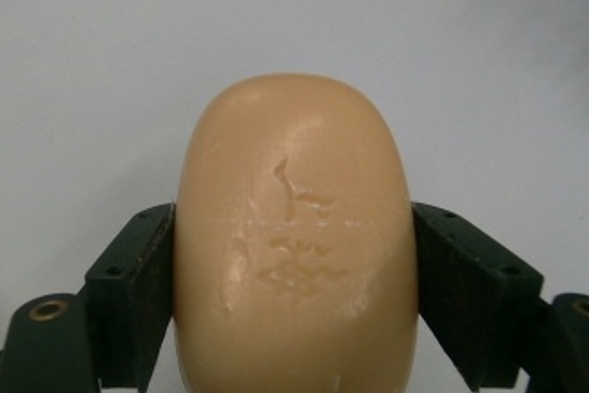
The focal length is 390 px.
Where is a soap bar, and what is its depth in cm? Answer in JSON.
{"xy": [296, 290], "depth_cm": 7.1}
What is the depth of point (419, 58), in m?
0.216
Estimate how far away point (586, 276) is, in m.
0.160
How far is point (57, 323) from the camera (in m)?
0.061
